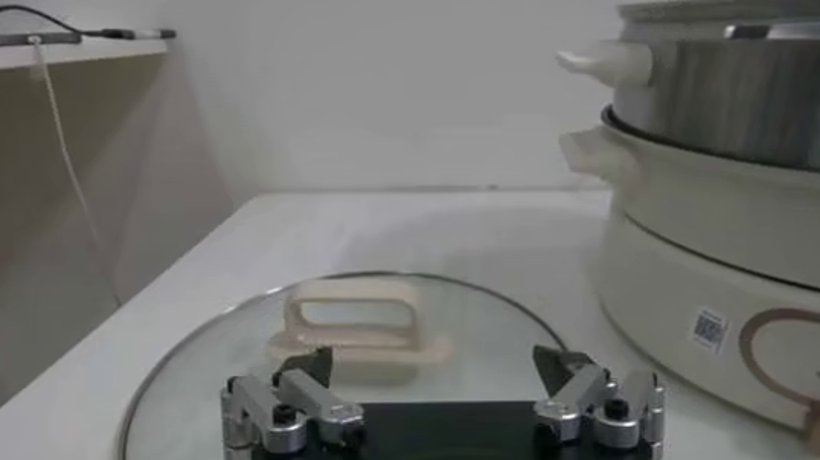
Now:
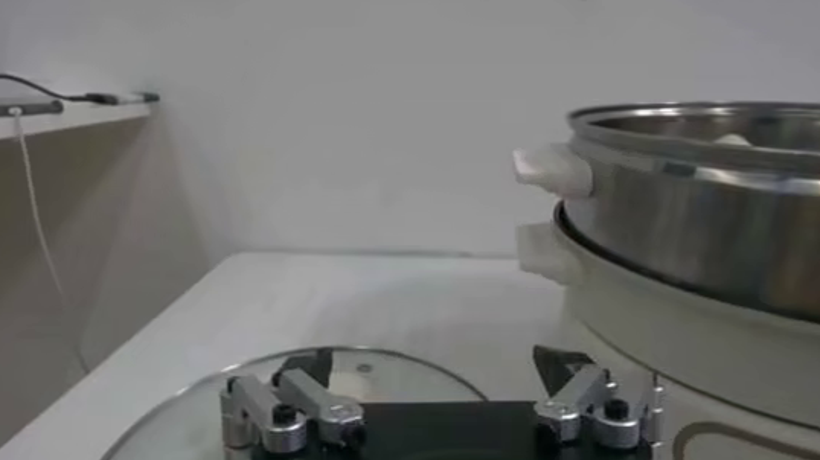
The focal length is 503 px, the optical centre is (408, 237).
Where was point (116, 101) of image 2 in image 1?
[133, 36]
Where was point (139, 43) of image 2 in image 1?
out of view
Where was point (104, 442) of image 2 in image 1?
[146, 360]
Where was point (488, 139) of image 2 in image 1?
[517, 66]
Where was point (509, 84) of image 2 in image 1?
[539, 5]
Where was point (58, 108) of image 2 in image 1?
[77, 39]
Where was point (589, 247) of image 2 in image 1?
[646, 137]
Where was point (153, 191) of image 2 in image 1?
[173, 134]
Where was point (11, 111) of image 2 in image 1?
[30, 40]
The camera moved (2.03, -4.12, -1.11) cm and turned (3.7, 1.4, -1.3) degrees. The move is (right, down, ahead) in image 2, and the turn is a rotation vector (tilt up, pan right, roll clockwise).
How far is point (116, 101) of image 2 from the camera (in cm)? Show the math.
Same point in image 1: (133, 36)
Lens distortion: small
Corrected for the turn = (133, 36) rotated by (-3.7, -1.4, 1.3) degrees = (128, 64)
Shift in y = 64 - 101 = -37 px
Pixels from centre = 64 - 237 = -173 px
Depth = (focal length × move down - pixels from centre × move ahead) / shift = (503 × (-4.12) - (-173) × (-1.11)) / (-37) = (-2072.36 - 192.03) / (-37) = -2264.39 / (-37) = 61.2 cm
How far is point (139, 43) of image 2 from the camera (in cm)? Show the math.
Same point in image 1: out of view, so can't triangulate
Depth ≈ 64.1 cm
